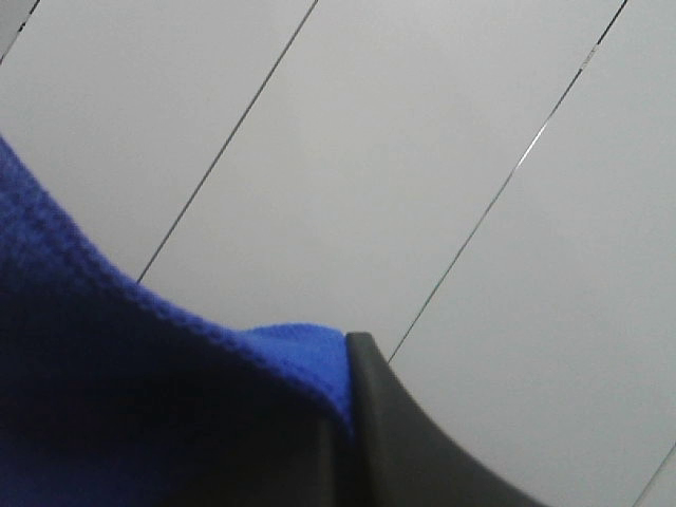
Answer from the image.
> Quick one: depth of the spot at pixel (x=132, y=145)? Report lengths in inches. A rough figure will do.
31in, roughly.
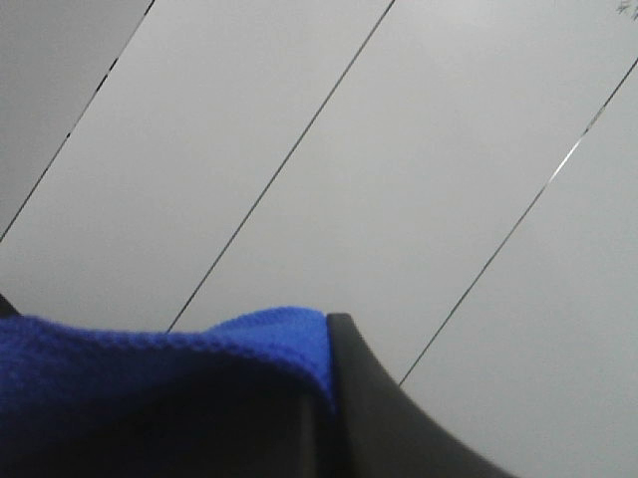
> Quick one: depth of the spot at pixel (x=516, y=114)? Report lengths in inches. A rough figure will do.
31in, roughly.
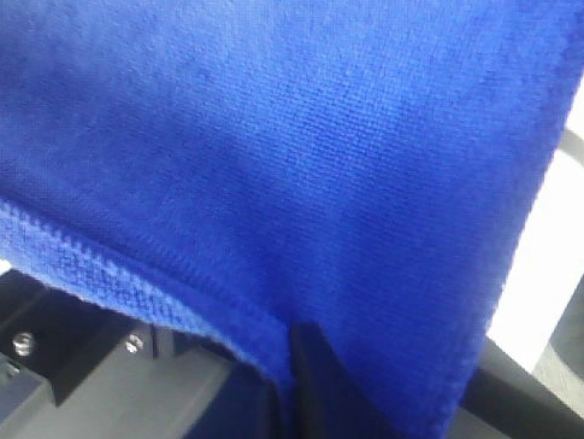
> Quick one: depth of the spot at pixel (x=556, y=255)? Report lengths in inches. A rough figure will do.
19in, roughly.
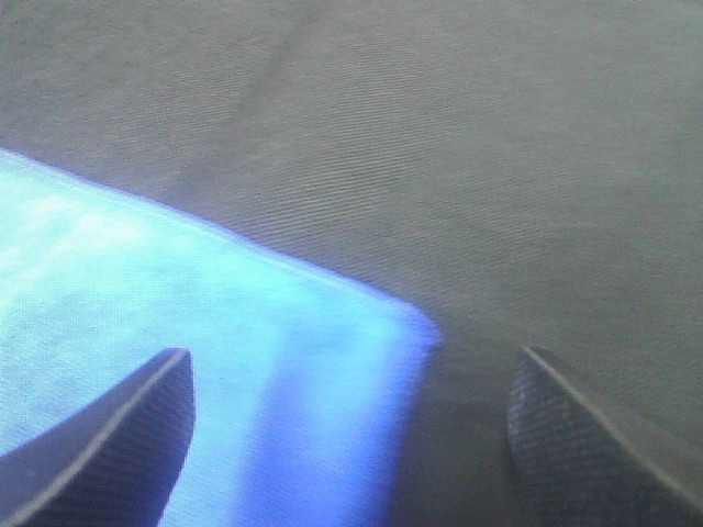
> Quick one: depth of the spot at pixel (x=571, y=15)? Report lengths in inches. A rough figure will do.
9in, roughly.
